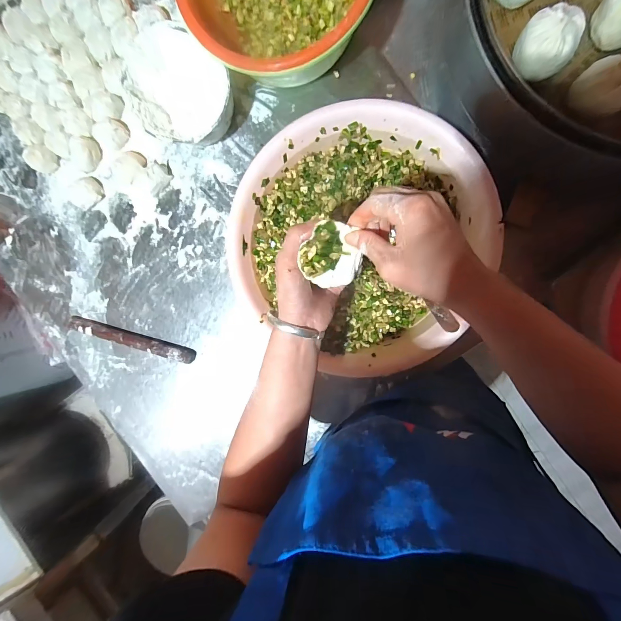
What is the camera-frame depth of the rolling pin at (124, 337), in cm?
58.4
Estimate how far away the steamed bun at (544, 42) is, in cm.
36.0
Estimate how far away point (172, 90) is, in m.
0.441
